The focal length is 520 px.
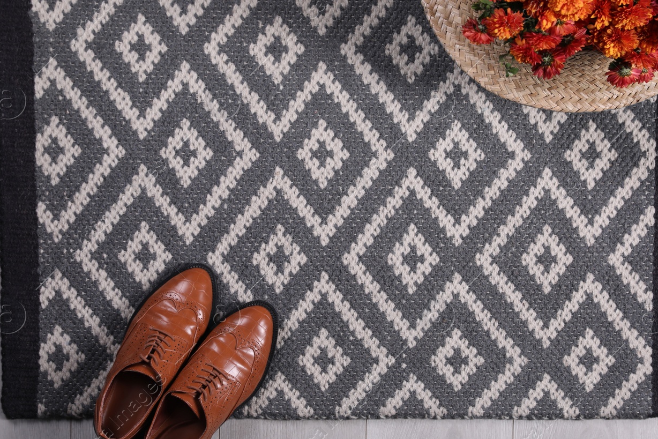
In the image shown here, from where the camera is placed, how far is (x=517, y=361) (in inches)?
37.1

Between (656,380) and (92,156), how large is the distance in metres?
1.09

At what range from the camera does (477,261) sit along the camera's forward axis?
0.94 metres

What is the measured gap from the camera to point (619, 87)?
64cm

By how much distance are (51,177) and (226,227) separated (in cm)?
32

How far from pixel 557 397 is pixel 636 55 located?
0.63 meters

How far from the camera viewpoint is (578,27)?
56 centimetres

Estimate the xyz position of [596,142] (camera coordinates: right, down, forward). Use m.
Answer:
(0.48, -0.14, 0.93)

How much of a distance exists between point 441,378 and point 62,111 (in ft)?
2.69

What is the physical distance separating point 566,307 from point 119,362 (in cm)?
78

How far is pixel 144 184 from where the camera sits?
3.02 feet

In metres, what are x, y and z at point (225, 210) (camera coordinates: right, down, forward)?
(-0.18, -0.02, 0.93)

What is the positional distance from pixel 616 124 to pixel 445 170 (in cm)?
32

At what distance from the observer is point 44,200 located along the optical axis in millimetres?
918

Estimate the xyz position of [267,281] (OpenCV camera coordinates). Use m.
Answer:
(-0.11, 0.11, 0.94)

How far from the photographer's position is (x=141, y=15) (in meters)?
0.91

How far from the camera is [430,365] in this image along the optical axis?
94 cm

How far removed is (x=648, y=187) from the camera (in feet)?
3.06
